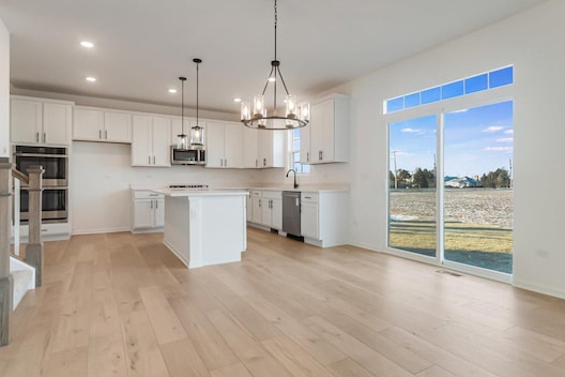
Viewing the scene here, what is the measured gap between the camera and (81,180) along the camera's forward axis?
6587mm

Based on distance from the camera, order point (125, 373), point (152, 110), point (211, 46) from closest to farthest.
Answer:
1. point (125, 373)
2. point (211, 46)
3. point (152, 110)

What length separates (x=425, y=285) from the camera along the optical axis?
339 centimetres

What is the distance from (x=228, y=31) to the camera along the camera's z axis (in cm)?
371

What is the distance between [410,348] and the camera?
83.8 inches

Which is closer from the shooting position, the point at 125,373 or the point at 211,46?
the point at 125,373

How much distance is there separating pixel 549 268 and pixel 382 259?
1888mm

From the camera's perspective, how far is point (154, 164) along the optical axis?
6.97m

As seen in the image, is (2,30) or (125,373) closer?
(125,373)

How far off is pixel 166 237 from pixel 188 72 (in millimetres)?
2809

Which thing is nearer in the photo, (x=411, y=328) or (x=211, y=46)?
(x=411, y=328)

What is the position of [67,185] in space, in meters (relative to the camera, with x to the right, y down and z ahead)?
(-3.97, -0.06, 5.92)

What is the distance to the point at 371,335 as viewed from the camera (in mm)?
2307

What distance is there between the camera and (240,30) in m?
3.68

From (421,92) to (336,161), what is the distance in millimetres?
1788

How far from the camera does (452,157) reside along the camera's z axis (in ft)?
13.3

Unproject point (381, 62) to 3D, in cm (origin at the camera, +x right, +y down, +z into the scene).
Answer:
(151, -192, 464)

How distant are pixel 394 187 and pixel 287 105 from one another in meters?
2.45

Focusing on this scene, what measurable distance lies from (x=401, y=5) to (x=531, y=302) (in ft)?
10.3

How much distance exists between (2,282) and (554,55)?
16.7ft

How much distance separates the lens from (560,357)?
1.99 m

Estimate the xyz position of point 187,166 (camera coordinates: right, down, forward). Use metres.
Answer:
(-2.30, -0.55, 7.68)

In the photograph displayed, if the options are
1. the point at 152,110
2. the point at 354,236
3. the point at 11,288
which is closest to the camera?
the point at 11,288
